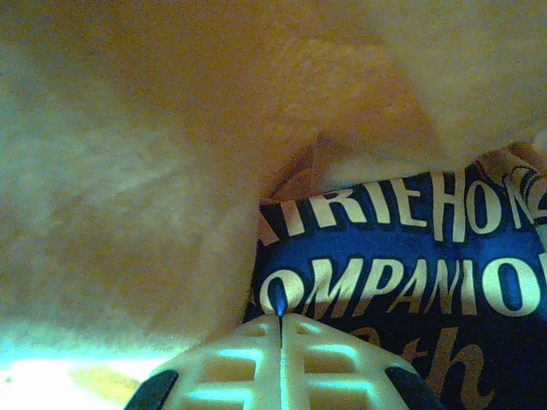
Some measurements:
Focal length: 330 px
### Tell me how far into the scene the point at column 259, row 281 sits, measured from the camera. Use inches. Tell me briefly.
The depth is 3.7 in.

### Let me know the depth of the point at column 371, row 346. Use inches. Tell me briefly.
2.8 in.

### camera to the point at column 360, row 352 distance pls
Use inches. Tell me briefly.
2.7 in, roughly.

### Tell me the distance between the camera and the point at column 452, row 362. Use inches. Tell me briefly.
Looks like 3.9 in.

